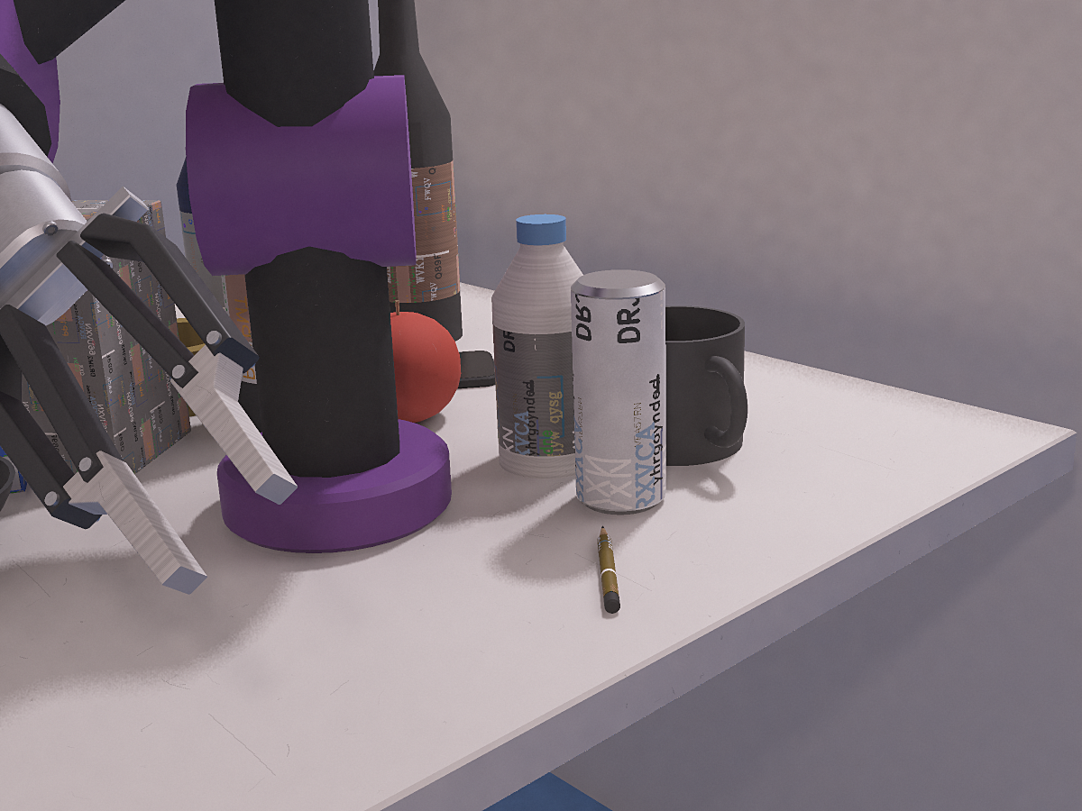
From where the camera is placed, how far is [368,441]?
72.6 cm

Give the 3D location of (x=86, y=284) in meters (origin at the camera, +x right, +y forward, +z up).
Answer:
(-0.149, 0.425, 0.040)

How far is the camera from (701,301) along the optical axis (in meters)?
1.251

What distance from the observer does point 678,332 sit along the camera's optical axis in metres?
0.873

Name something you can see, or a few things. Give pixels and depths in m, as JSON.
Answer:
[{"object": "bottle", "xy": [536, 353], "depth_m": 0.775}, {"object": "pen", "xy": [608, 573], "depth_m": 0.658}]

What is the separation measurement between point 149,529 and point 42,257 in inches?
4.53

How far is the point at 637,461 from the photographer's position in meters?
0.732

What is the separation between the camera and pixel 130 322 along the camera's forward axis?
1.352 ft

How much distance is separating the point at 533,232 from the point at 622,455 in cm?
14.6

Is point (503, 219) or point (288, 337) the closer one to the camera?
point (288, 337)

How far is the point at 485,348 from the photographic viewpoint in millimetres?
1076

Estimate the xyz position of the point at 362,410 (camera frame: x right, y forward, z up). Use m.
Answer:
(-0.099, 0.718, -0.003)

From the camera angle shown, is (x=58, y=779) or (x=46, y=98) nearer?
(x=58, y=779)

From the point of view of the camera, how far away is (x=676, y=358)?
79.1 centimetres

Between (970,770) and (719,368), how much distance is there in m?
0.579

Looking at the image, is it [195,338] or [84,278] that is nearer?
[84,278]

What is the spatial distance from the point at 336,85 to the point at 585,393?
0.702 feet

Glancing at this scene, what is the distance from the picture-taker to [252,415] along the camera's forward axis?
884mm
